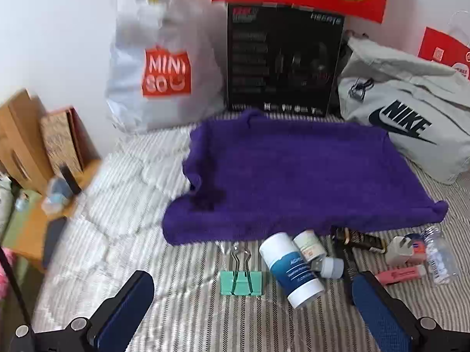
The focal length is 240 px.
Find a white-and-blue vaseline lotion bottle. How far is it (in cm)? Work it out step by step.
Position in the image: (286, 263)
Edges: (276, 278), (304, 260)
Size in pixels = √((304 - 276)² + (278 - 260)²) = 33 px
Actual size ≈ 3.3 cm
Distance from the camera = focal length · actual size / size in pixels = 240 · 3.3 / 33 = 24.0 cm
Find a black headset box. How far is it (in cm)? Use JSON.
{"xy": [281, 49], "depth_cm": 36.4}
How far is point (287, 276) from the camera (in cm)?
21.6
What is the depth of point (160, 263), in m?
0.252
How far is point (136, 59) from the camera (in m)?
0.313
